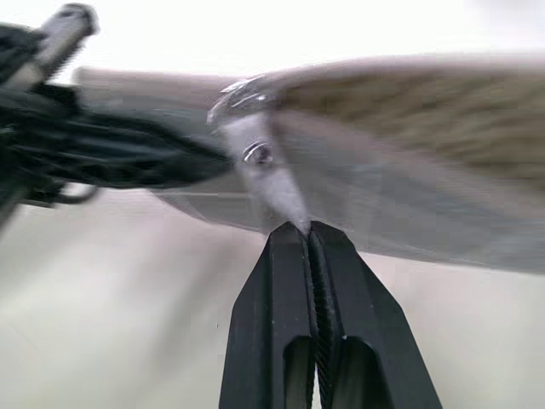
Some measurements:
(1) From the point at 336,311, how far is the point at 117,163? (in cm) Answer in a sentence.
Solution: The distance from the point at 336,311 to the point at 117,163 is 8 centimeters.
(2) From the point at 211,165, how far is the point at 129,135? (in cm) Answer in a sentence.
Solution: The distance from the point at 211,165 to the point at 129,135 is 3 centimeters.
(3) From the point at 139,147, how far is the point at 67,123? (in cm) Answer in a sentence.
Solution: The distance from the point at 139,147 to the point at 67,123 is 3 centimeters.
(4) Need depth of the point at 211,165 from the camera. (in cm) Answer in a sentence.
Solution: The point at 211,165 has a depth from the camera of 11 centimeters.
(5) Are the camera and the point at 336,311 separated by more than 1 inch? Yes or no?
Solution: Yes
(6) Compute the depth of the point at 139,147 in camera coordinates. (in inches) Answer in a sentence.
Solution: The depth of the point at 139,147 is 4 inches.
